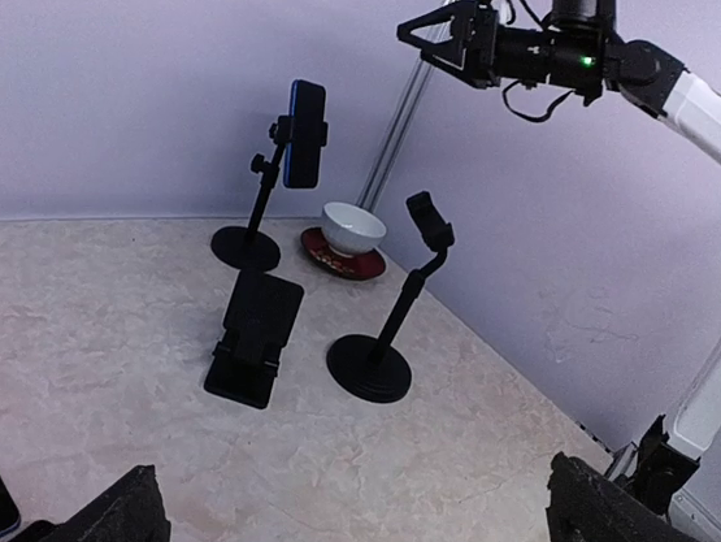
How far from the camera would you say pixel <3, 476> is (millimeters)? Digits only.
263
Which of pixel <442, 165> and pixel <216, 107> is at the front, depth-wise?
pixel <216, 107>
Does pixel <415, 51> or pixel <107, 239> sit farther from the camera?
pixel <415, 51>
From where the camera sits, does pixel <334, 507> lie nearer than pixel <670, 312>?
Yes.
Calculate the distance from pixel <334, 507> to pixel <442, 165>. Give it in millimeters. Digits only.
698
